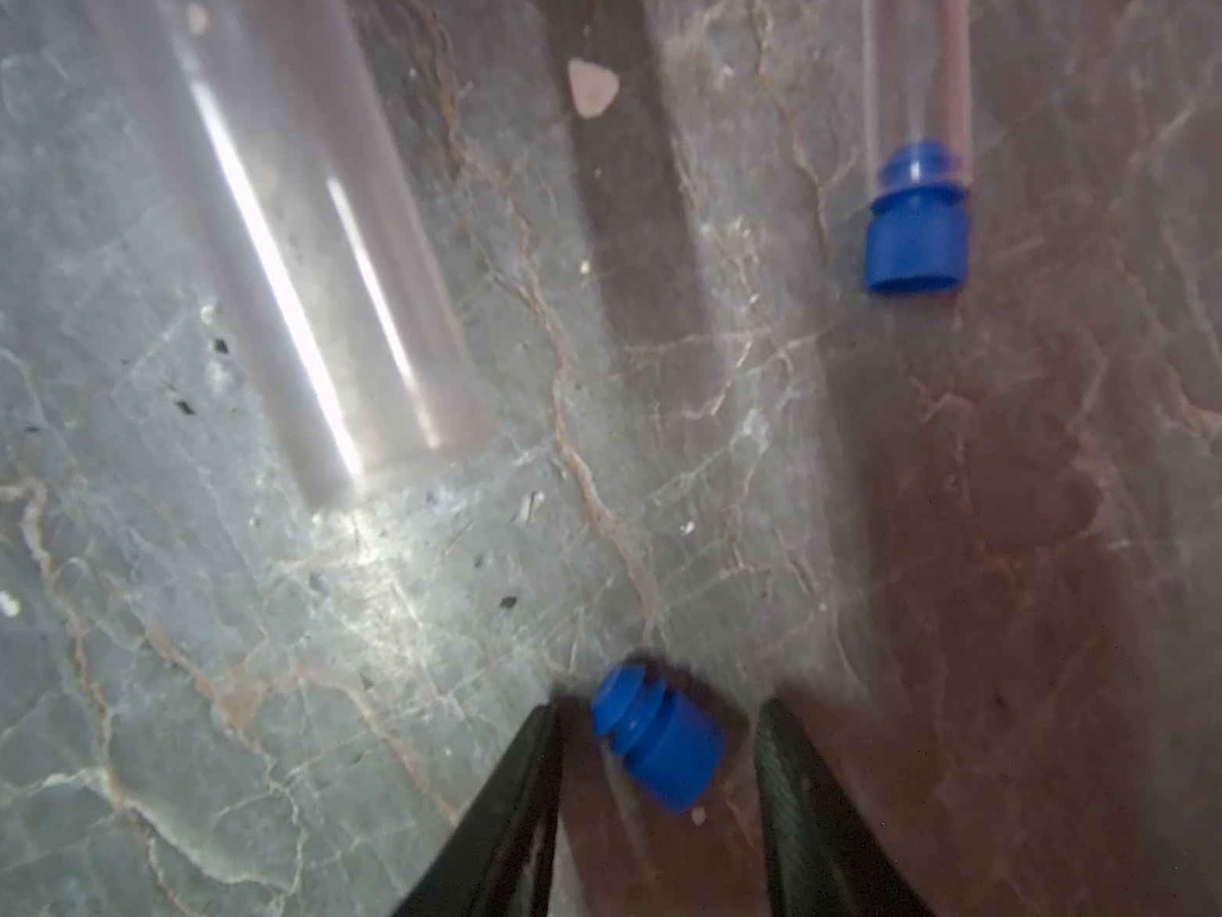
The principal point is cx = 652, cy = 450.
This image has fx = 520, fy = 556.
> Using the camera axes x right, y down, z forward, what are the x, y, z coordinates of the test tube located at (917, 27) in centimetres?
(4.6, -6.8, 9.2)
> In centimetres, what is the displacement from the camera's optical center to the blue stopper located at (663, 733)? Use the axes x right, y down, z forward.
(0.2, 4.5, 8.7)
